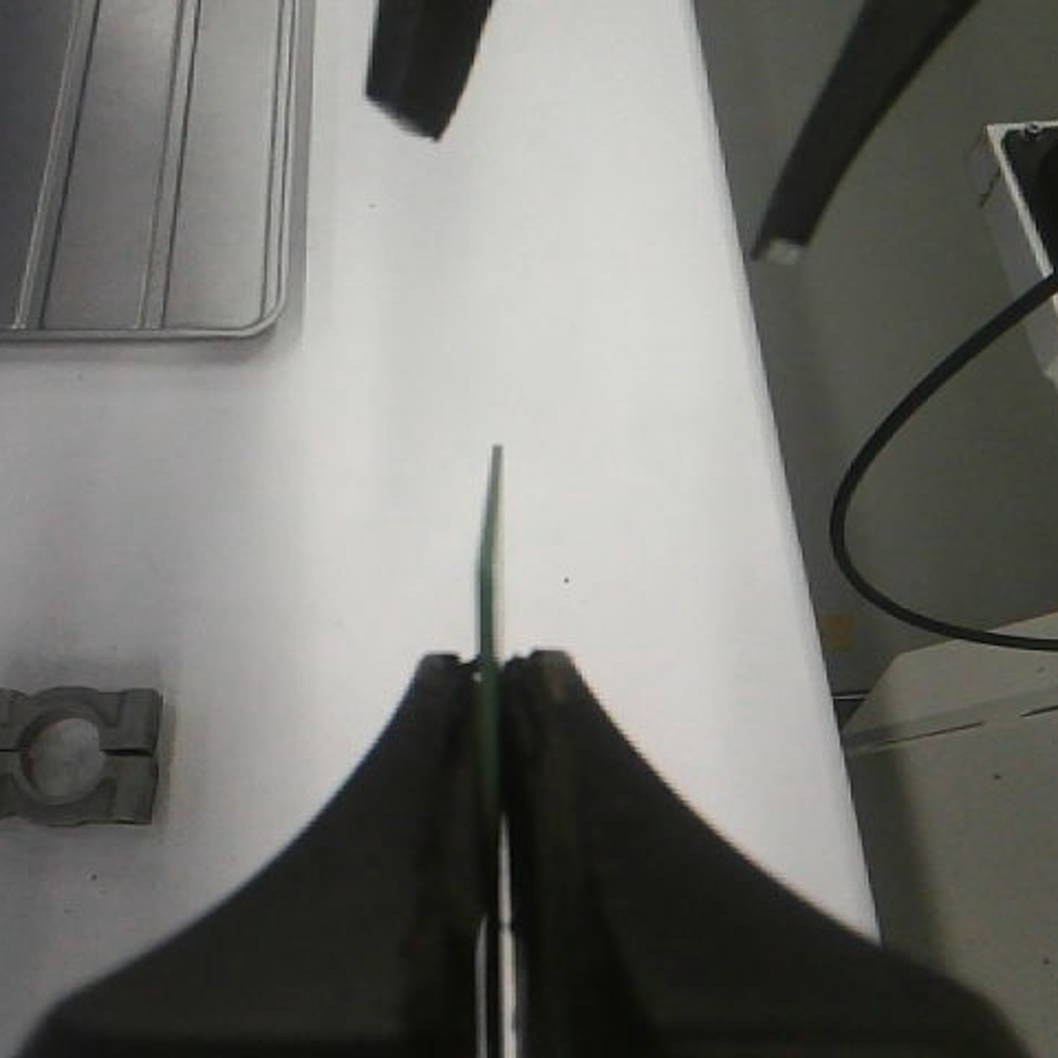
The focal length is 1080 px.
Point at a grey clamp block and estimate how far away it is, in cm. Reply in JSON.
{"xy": [117, 792], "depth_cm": 31.6}
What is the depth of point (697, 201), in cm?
44.0
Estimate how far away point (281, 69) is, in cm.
46.1
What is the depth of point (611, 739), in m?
0.10
